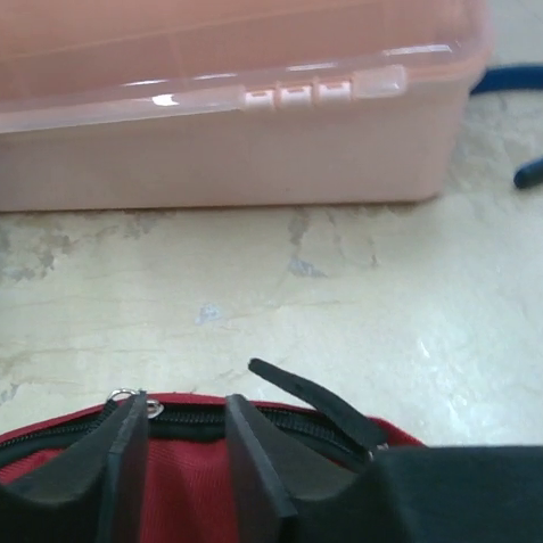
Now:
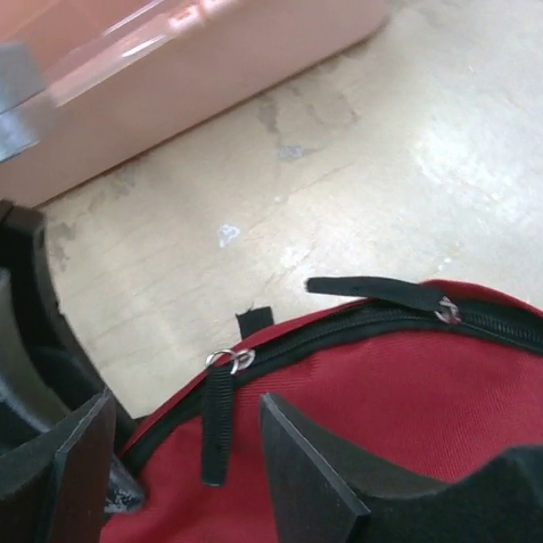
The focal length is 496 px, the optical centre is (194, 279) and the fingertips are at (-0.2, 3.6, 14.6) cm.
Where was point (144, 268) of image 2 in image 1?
[115, 308]
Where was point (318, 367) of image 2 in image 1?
[216, 453]
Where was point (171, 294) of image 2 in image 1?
[126, 344]
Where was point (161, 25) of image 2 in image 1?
[236, 94]
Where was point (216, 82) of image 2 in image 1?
[264, 173]
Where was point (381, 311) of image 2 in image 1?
[315, 425]
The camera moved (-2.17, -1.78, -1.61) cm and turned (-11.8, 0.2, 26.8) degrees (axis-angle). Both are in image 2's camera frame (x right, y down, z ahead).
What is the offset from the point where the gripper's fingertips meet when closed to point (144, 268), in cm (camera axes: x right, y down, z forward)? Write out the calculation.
Match in image 1: (115, 308)
Lens distortion: small
With the camera's turn undone = (115, 308) rotated by (11.8, -0.2, -26.8) degrees = (111, 242)
Disparity in x = 111 − 144 = -33 px
Pixels from centre = 111 − 194 = -83 px
Depth = (focal length × move right − pixels from centre × move ahead) / disparity = (496 × (-2.17) − (-83) × (-1.61)) / (-33) = (-1076.32 − 133.63) / (-33) = -1209.95 / (-33) = 36.7 cm
Right of the camera = (x − centre x) × depth / focal length = (144 − 194) × 36.7 / 496 = -3.7 cm
Down from the camera = (y − centre y) × depth / focal length = (268 − 279) × 36.7 / 496 = -0.8 cm
From the fingertips = (right, down, depth) − fingertips = (-3.7, -0.8, 36.7) − (-0.2, 3.6, 14.6) = (-3.5, -4.4, 22.1) cm
Would closing now pinch that exact spot? no
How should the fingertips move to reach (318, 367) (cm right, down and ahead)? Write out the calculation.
Match in image 1: (216, 453)
Lens distortion: small
With the camera's turn undone = (216, 453) rotated by (11.8, -0.2, -26.8) degrees = (263, 322)
Disparity in x = 263 − 318 = -55 px
Pixels from centre = 263 − 194 = 69 px
Depth = (focal length × move right − pixels from centre × move ahead) / disparity = (496 × (-2.17) − 69 × (-1.61)) / (-55) = (-1076.32 − (-111.09)) / (-55) = -965.23 / (-55) = 17.5 cm
Right of the camera = (x − centre x) × depth / focal length = (318 − 194) × 17.5 / 496 = 4.4 cm
Down from the camera = (y − centre y) × depth / focal length = (367 − 279) × 17.5 / 496 = 3.1 cm
From the fingertips = (right, down, depth) − fingertips = (4.4, 3.1, 17.5) − (-0.2, 3.6, 14.6) = (4.6, -0.5, 2.9) cm
Would closing now pinch that exact spot? no
